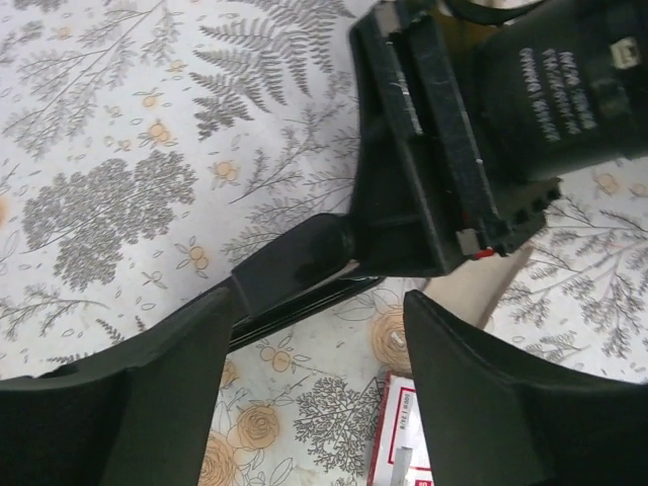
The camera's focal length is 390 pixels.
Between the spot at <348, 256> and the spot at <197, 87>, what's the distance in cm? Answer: 19.0 cm
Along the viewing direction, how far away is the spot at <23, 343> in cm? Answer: 26.9 cm
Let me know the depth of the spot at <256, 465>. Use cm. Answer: 24.2 cm
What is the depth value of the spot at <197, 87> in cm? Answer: 28.3 cm
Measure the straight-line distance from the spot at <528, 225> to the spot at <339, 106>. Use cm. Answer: 16.2 cm
